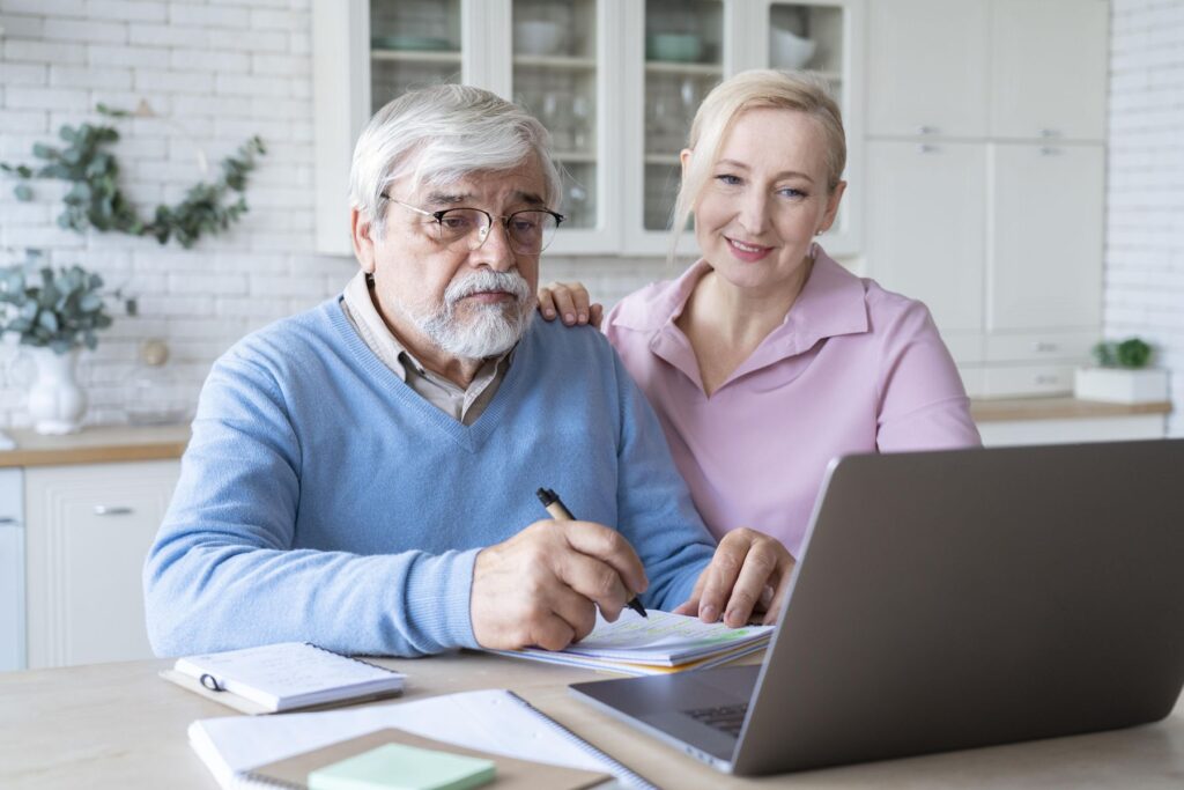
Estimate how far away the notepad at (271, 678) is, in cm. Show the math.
Opposite edges: (165, 674), (405, 684)
True span ~ 22.8 cm
Span in the image = sqrt((405 - 165)**2 + (684 - 674)**2) = 240 px
Focal length ~ 1380 px
Depth = focal length * true span / span in the image = 1380 * 22.8 / 240 = 131.1 cm
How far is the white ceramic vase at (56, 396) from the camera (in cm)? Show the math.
Opposite edges: (50, 348), (50, 434)
True span ~ 24.2 cm
Span in the image = 434 - 348 = 86 px
Depth = focal length * true span / span in the image = 1380 * 24.2 / 86 = 388.3 cm
